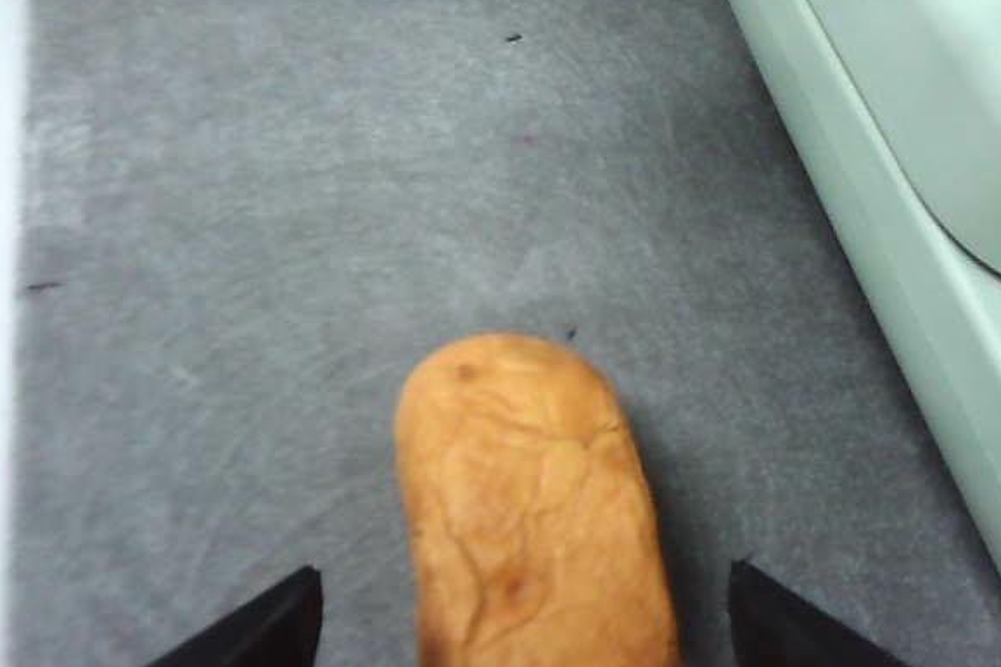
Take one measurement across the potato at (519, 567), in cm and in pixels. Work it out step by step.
Actual size ≈ 4.3 cm
Endpoints: (417, 581), (657, 550)
Size in the image = √((657 - 417)² + (581 - 550)²) = 242 px
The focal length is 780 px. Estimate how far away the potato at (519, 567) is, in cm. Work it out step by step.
Depth = focal length × actual size / size in the image = 780 × 4.3 / 242 = 13.9 cm
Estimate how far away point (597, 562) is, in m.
0.14
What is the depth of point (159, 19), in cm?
25.5
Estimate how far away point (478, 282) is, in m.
0.21
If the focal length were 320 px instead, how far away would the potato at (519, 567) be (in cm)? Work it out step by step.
Depth = focal length × actual size / size in the image = 320 × 4.3 / 242 = 5.7 cm
